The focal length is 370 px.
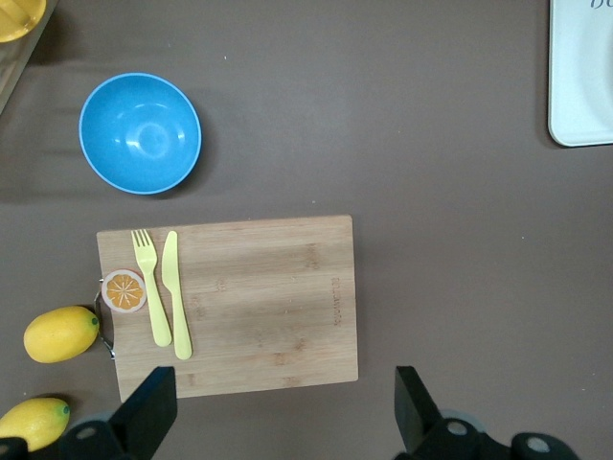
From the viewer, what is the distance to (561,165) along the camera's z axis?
52.2cm

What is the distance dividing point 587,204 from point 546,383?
0.917ft

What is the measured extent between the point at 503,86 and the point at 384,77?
0.17m

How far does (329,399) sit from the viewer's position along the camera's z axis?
0.54 m

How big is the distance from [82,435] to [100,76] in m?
0.47

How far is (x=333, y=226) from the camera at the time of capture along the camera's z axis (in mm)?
492

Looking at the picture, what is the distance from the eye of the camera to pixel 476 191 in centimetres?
51.7

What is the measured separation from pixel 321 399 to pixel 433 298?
0.719 ft

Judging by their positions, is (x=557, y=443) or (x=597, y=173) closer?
(x=557, y=443)

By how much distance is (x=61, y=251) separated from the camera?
0.48 metres

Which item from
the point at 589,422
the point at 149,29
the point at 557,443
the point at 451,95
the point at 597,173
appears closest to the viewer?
the point at 557,443

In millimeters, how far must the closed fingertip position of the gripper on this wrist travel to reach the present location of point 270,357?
366

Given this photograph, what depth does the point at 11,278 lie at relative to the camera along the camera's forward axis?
47.8 centimetres

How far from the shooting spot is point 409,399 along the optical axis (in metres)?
0.12

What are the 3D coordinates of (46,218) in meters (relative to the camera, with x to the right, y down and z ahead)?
(-0.337, -0.021, 0.472)

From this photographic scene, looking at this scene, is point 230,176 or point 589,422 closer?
point 230,176

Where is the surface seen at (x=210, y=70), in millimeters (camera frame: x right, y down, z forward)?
(-125, -206, 464)

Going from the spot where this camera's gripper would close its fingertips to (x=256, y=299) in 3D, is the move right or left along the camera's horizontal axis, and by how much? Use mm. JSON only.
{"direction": "left", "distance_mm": 61}

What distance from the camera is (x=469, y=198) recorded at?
51.8 centimetres

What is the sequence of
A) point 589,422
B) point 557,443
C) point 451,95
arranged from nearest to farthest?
point 557,443 < point 451,95 < point 589,422

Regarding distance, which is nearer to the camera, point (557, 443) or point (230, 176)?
point (557, 443)

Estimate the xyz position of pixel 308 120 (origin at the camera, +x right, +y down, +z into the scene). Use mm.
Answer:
(-1, -148, 483)

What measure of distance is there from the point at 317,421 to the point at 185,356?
216mm

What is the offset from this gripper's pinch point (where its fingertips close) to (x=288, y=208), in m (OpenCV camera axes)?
(-0.017, -0.097, 0.333)

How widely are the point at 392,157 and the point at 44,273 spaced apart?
484 millimetres

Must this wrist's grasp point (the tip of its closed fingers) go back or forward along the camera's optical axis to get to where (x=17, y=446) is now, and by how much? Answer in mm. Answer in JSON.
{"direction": "back", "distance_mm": 67}

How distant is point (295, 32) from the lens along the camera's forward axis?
466 millimetres
